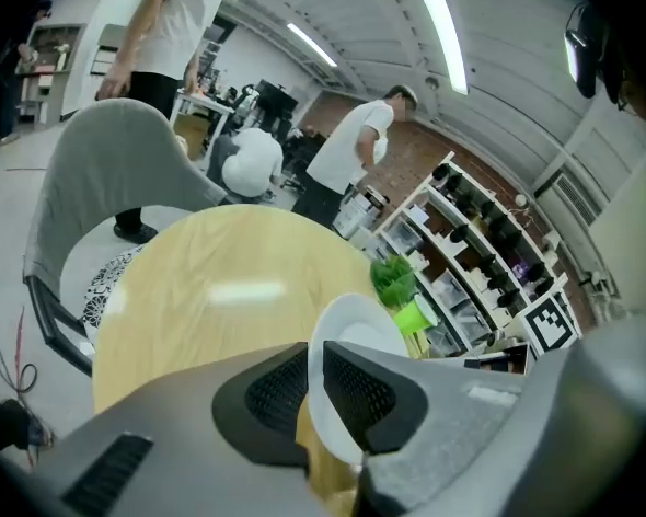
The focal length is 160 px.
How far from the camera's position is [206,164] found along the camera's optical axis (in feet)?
5.195

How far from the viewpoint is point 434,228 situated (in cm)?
230.8

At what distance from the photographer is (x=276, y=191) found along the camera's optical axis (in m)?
2.487

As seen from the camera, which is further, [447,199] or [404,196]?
[404,196]

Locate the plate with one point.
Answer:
[358,320]

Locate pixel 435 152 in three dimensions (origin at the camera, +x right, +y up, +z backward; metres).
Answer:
(1.946, 1.819, -2.286)

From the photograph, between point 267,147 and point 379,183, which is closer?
point 267,147

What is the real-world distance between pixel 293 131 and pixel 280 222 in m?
3.800

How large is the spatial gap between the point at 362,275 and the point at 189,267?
355mm

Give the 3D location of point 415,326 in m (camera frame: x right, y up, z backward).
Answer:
(0.183, -0.134, -0.291)

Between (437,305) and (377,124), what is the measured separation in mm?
2049

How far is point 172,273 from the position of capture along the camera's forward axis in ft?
0.416

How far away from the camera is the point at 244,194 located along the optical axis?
142.5 centimetres

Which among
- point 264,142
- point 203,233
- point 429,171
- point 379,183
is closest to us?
point 203,233

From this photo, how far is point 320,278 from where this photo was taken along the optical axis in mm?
285

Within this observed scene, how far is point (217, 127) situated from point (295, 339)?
6.915 ft

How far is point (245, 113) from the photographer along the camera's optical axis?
95.66 inches

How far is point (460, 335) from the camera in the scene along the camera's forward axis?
5.063 feet
